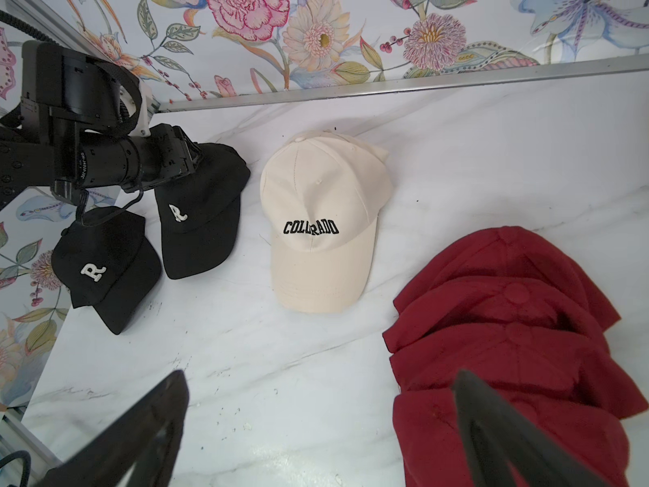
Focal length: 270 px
Point x=134, y=60 has a depth from the camera of 61.2 centimeters.
Of point x=145, y=142 and point x=129, y=91, the camera is farther from point x=145, y=142.
Of point x=18, y=36 and point x=381, y=196, the shallower in depth is point x=381, y=196.
Looking through the camera, point x=430, y=252 is about 36.8 centimeters away.
In this image, the depth of point x=309, y=207 is roughly 36.1 centimeters.
